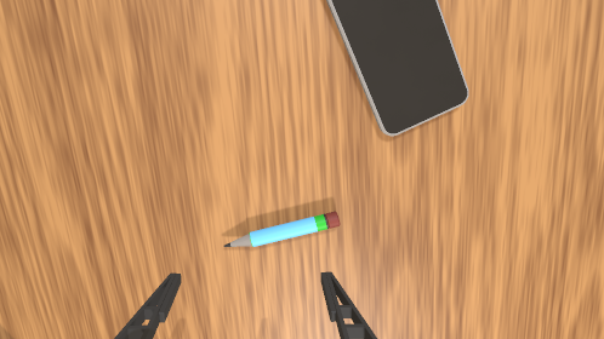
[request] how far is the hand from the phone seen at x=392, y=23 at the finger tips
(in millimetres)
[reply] Distance is 203 mm.
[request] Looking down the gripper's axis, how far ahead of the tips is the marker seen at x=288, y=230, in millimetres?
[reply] Approximately 121 mm.
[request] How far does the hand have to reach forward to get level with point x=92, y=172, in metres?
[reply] About 0.13 m, forward only.
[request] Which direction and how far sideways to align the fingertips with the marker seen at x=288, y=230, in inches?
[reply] Maybe 1 in right.
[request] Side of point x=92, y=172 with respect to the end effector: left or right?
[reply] Pretty sure it's left.
